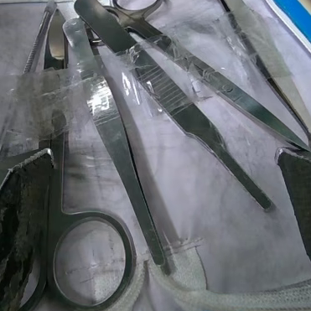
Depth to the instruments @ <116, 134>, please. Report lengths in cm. 11.6
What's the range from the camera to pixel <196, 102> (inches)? 5.0
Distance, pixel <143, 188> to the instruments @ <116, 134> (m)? 0.022
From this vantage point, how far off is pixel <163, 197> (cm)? 10.6
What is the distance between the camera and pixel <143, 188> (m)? 0.108
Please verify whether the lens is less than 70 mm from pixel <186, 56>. No
